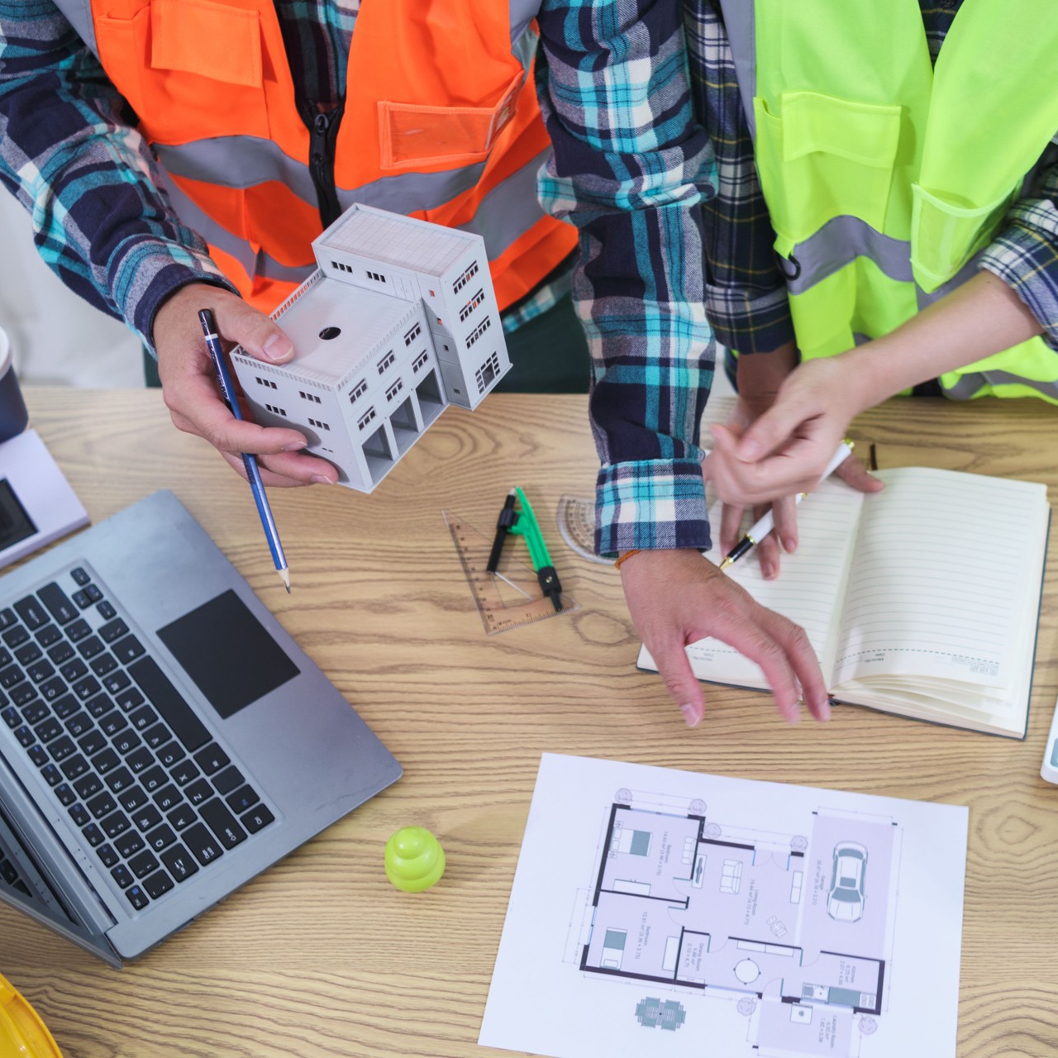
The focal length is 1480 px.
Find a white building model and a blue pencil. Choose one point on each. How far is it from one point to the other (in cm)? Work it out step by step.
White building model: at (382, 341), depth ≈ 81.9 cm
Blue pencil: at (245, 455), depth ≈ 89.9 cm
Offset across the image ≈ 11.4 cm
Depth offset = 89.9 − 81.9 = 8.0 cm
Total distance = √(offset across the image² + depth offset²) = √(11.4² + 8.0²) = 13.9 cm
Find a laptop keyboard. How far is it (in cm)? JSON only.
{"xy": [111, 738], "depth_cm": 95.5}
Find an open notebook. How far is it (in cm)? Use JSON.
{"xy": [912, 597], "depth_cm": 96.8}
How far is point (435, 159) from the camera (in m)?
1.091
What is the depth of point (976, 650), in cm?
93.9
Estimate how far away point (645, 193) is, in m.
1.022
